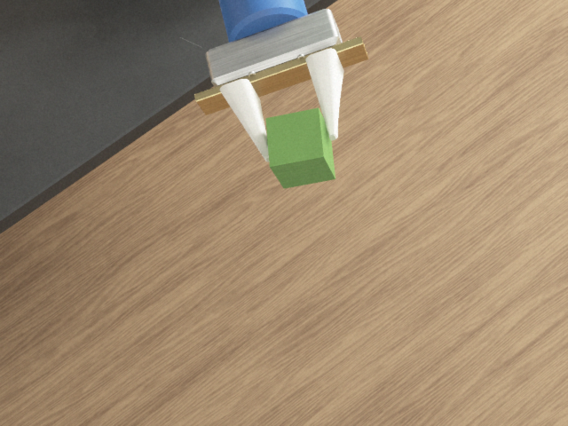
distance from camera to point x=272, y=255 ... 175.3 centimeters
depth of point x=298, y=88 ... 184.0 centimeters
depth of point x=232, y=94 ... 65.7 centimeters
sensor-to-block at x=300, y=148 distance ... 62.6 centimeters
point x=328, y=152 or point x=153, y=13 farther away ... point x=153, y=13
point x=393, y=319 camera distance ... 172.2 centimeters
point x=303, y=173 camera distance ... 63.9 centimeters
